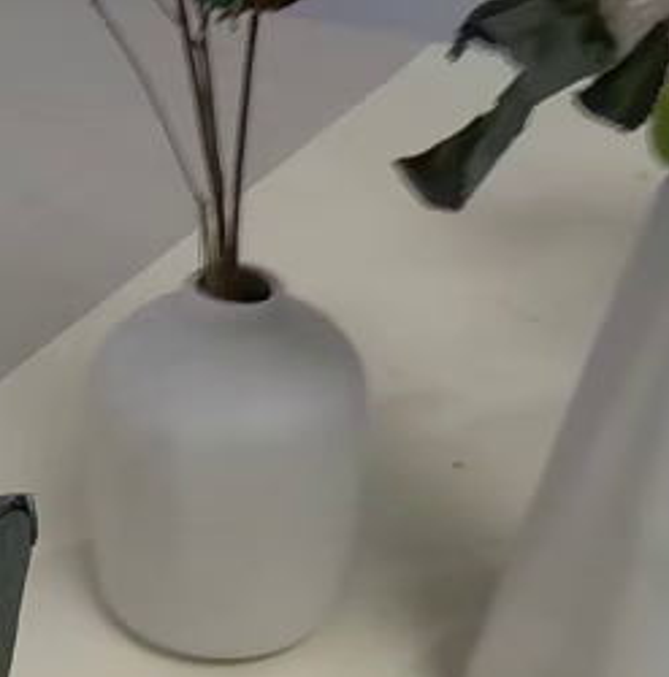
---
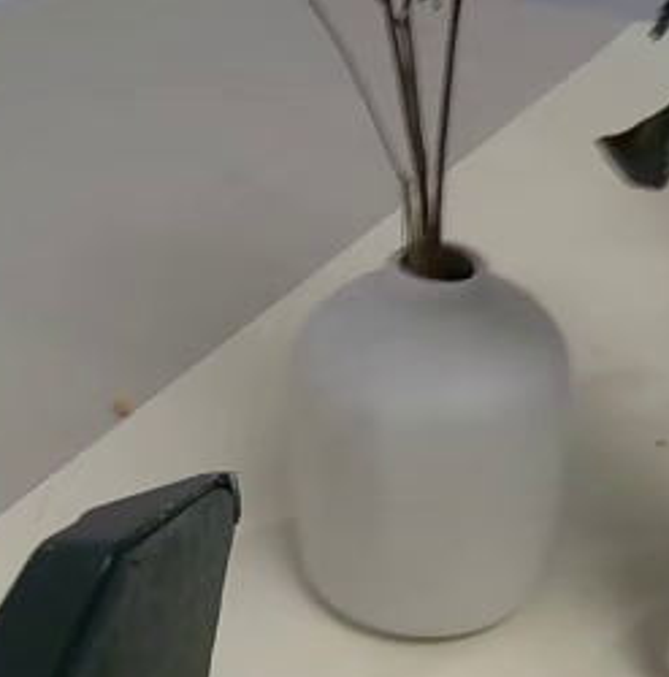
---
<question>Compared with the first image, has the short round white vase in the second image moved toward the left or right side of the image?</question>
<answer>Right</answer>
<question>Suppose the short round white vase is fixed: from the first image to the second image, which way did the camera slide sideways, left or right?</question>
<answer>Left</answer>
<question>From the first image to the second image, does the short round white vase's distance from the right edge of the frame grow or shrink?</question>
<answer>Shrink</answer>
